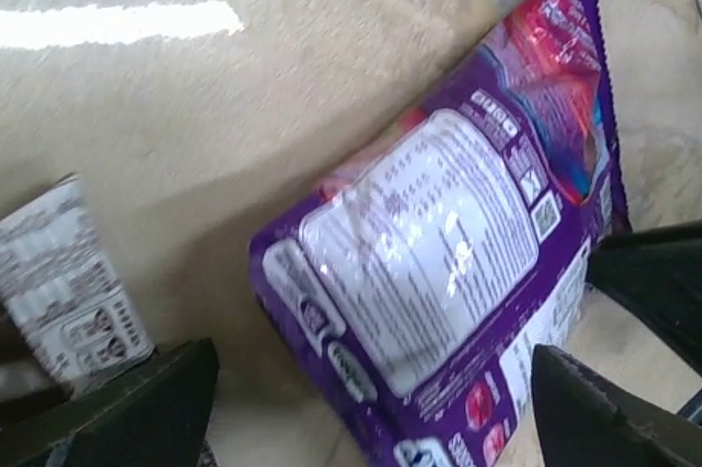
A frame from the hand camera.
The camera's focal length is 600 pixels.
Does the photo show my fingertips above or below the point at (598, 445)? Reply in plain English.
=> The fingertips appear above the point at (598, 445) in the photo.
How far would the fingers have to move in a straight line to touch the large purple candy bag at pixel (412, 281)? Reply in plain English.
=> Approximately 2.1 cm.
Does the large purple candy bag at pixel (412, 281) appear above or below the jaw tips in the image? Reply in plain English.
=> In the image, the large purple candy bag at pixel (412, 281) is above the jaw tips.
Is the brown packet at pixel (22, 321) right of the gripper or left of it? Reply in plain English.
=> Left, judging by the image.
